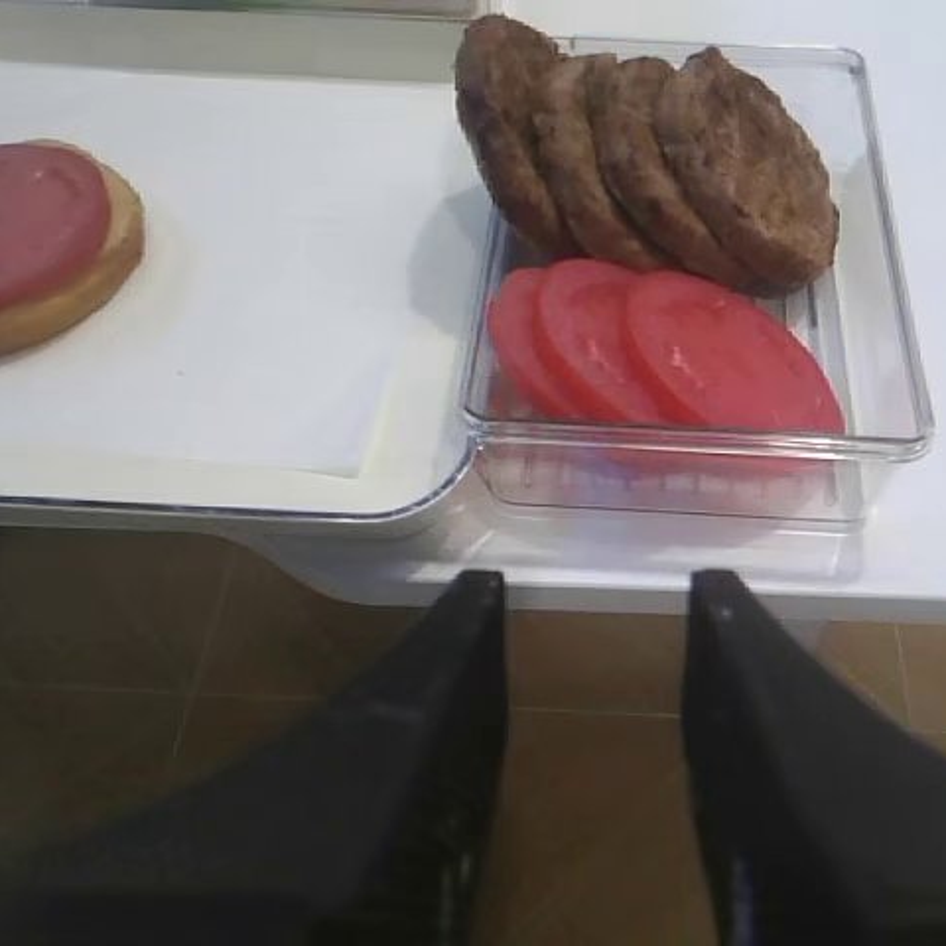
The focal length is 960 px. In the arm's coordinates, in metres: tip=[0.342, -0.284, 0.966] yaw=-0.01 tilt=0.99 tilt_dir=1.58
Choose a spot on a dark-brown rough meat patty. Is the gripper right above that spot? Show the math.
Dark-brown rough meat patty: pixel (749, 172)
Where the gripper would land: (614, 885)
Offset right in the picture: about 0.051 m
Offset up in the picture: about 0.227 m
Picture right, in the arm's axes = (cos(yaw), sin(yaw)) = (cos(-0.01), sin(-0.01)) = (1.000, -0.010)
Picture up, in the arm's axes = (-sin(yaw), cos(yaw)) = (0.010, 1.000)
Move = offset right * picture right + offset up * picture up = 0.051 * (1.000, -0.010) + 0.227 * (0.010, 1.000) = (0.053, 0.226) m
New position = tip + move = (0.342, -0.284) + (0.053, 0.226) = (0.395, -0.058) m
Distance to move = sqrt(0.053^2 + 0.226^2) = 0.232 m
Lined up (within 0.02 m)? 0.232 >= 0.02, so no
